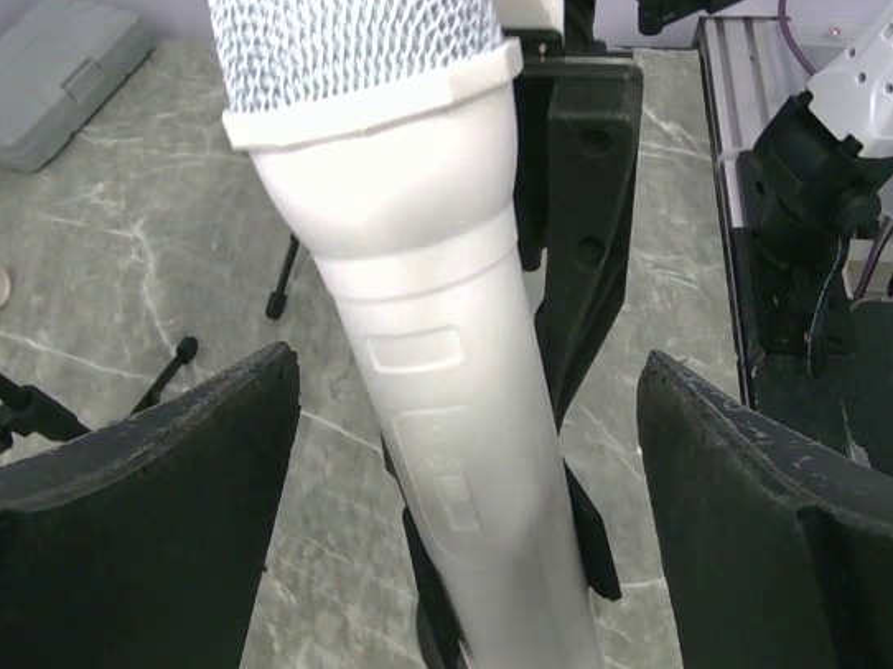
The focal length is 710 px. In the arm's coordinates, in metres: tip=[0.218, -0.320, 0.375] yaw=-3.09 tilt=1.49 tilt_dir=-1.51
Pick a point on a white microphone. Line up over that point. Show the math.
White microphone: pixel (369, 58)
Spot straight below the gripper: (468, 361)
Error right in the image ≈ -0.008 m
Error up in the image ≈ 0.013 m
Image right, in the arm's axes = (cos(yaw), sin(yaw)) = (cos(-3.09), sin(-3.09)) = (-0.999, -0.052)
Image up, in the arm's axes = (-sin(yaw), cos(yaw)) = (0.052, -0.999)
Move = error right × image right + error up × image up = -0.008 × (-0.999, -0.052) + 0.013 × (0.052, -0.999) = (0.009, -0.013) m
Target = tip + move = (0.218, -0.320) + (0.009, -0.013) = (0.227, -0.333) m
Length of the move = √(0.009² + (-0.013)²) = 0.016 m
Lined up already (within 0.02 m)? 0.016 < 0.02, so yes
